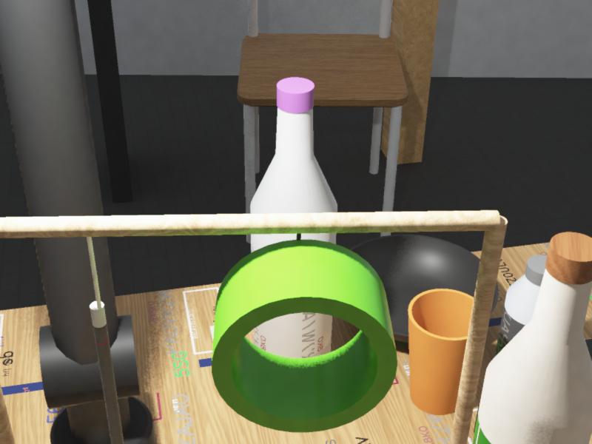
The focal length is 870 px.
In terms of distance to the camera, which is greater: the point at [289, 345] or the point at [345, 231]?
A. the point at [289, 345] B. the point at [345, 231]
-> A. the point at [289, 345]
What is the depth separation between the point at [231, 309] and the point at [143, 96], the farther of the two?
A. 9.029 metres B. 4.112 metres C. 6.093 metres D. 2.775 metres
-> D. 2.775 metres
What's the camera depth reading for the cup at [436, 351]?
A. 0.757 metres B. 0.213 metres C. 0.496 metres D. 0.325 metres
-> A. 0.757 metres
What distance separates the point at [258, 328] from the camera?
A. 0.812 metres B. 1.329 metres C. 0.496 metres
-> A. 0.812 metres
Distance between the point at [258, 328] and the cup at [436, 351] please
A. 0.084 metres B. 0.043 metres C. 0.166 metres
-> C. 0.166 metres
Distance of the point at [523, 194] from the lens?
A. 1.234 metres B. 2.693 metres C. 0.835 metres D. 1.823 metres
-> B. 2.693 metres
